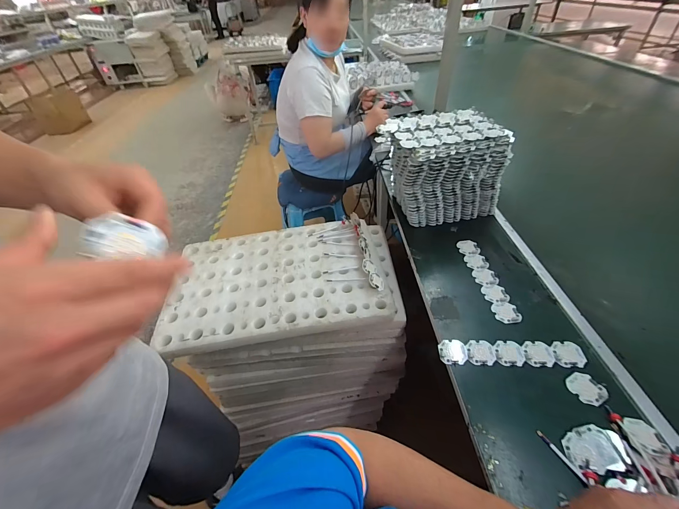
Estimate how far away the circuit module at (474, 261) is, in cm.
69.7
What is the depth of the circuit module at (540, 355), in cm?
52.6
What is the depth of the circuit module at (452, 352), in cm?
54.4
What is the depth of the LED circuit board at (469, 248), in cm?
73.0
